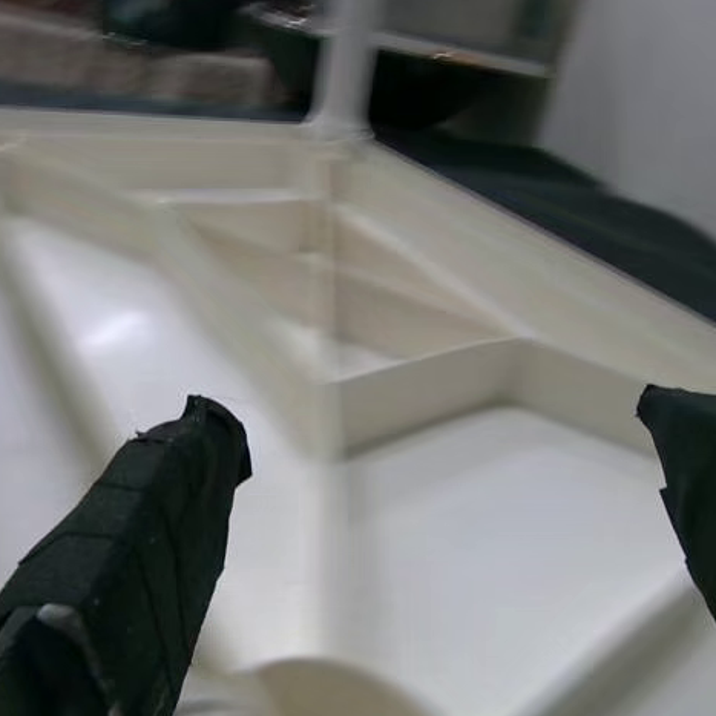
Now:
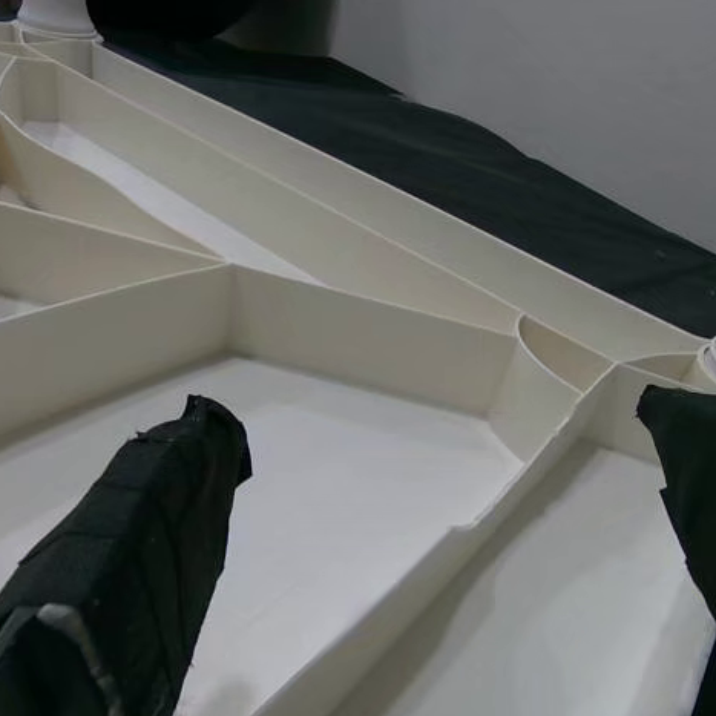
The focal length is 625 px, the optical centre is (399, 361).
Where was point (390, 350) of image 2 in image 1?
hidden
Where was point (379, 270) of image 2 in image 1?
[622, 351]
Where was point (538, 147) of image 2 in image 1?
out of view
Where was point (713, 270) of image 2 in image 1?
out of view
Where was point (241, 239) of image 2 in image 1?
[500, 314]
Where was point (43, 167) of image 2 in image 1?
[367, 248]
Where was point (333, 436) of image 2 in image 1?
[593, 477]
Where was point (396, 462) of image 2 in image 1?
[643, 505]
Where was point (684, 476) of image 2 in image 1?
on the gripper
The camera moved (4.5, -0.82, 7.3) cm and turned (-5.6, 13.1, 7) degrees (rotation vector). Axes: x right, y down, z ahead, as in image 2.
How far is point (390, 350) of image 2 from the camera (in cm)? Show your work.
In image 1: hidden, so can't triangulate
Depth ≈ 22.1 cm
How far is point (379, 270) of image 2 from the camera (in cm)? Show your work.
In image 1: (622, 351)
Lens distortion: small
With the camera's turn undone = (622, 351) rotated by (5.6, -13.1, -7) degrees = (466, 274)
Disparity in x = 466 − 379 = 87 px
Pixels from centre = 466 − 399 = 67 px
Depth = (focal length × move right − pixels from centre × move ahead) / disparity = (625 × 4.5 − 67 × 7.3) / 87 = (2812.5 − 489.1) / 87 = 2323.4 / 87 = 26.7 cm
